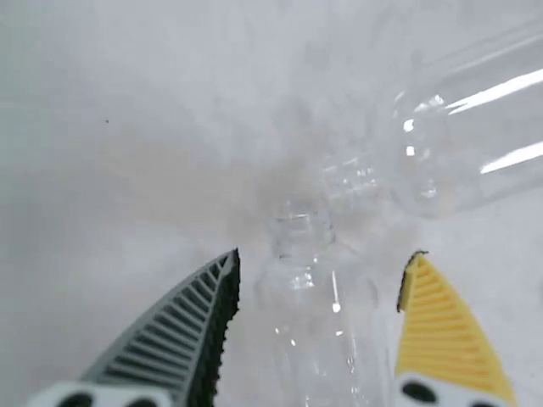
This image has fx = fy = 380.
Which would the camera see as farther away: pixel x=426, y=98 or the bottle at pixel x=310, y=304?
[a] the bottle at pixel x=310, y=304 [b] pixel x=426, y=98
[a]
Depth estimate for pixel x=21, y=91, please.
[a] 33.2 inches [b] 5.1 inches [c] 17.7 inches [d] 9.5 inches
[b]
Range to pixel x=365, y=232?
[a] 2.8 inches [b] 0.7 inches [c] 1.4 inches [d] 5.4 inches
[d]
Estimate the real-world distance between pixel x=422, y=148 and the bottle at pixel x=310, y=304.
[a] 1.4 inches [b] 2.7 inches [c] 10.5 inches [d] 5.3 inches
[b]
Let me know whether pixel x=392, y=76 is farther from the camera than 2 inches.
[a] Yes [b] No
[a]
